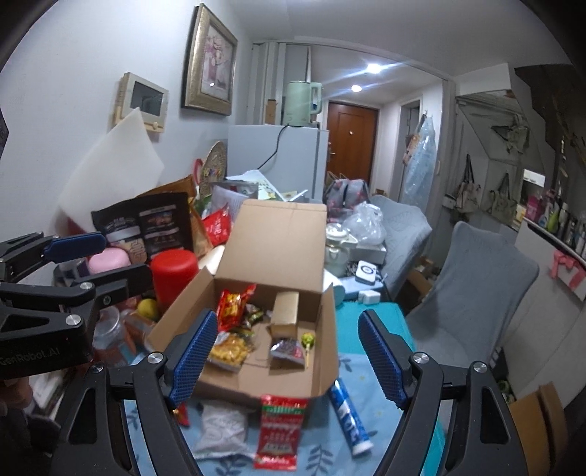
Input: From where this photo was taken, how far away is the spot at x=340, y=97?
Output: Somewhere near 311.7 cm.
Input: I need to know which of the spot at x=353, y=146 and the dark wrapped candy at pixel x=288, y=350 is farther from the camera.
Output: The spot at x=353, y=146.
Input: Is it more than 60 cm from the camera to the lollipop at pixel x=307, y=340? Yes or no?
Output: No.
Input: closer one? the spot at x=163, y=211 / the white fridge at pixel x=278, y=157
Output: The spot at x=163, y=211 is closer.
Input: Please report the distance between the lens and the spot at x=427, y=238.
Output: Looks like 60.4 cm.
